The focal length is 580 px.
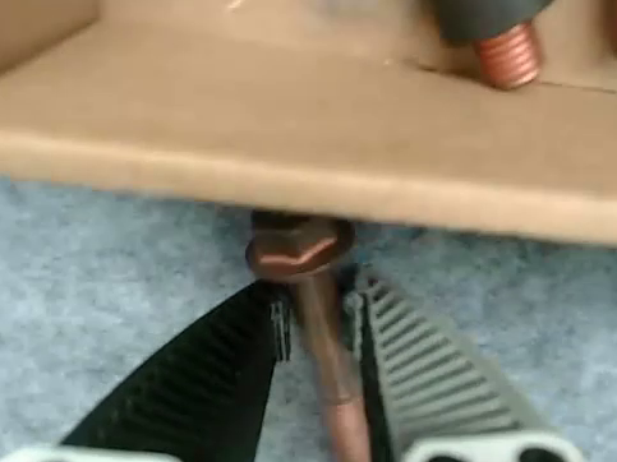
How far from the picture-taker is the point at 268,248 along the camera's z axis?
0.103 metres

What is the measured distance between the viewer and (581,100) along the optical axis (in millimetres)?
99

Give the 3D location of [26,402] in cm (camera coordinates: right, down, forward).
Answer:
(-6.6, 4.0, 13.9)

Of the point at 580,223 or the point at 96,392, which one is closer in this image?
the point at 580,223

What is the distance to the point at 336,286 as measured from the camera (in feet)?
0.393

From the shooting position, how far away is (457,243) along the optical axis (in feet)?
0.373

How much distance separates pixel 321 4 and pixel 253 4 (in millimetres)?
12

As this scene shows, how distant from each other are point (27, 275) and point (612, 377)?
0.417 ft

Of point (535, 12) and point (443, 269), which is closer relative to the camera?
point (535, 12)

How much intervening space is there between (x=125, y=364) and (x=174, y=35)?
7.4cm

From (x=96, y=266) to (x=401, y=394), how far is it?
0.224ft

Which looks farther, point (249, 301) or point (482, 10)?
point (249, 301)

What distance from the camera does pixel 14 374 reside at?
0.135 metres

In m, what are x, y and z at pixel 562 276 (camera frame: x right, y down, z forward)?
(0.051, 0.009, 0.116)

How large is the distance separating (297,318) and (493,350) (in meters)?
0.043

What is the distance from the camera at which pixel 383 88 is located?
8.9 cm

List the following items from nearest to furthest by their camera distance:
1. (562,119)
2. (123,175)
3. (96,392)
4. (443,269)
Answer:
(123,175), (562,119), (443,269), (96,392)

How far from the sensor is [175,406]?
0.092 metres

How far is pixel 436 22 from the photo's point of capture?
0.102 metres

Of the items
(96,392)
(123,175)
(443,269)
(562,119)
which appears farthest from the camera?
(96,392)

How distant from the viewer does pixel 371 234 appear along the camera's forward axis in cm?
11.4

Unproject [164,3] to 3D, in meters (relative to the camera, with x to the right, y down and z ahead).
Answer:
(-0.026, -0.041, 0.103)

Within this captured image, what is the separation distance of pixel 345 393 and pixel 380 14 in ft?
0.255
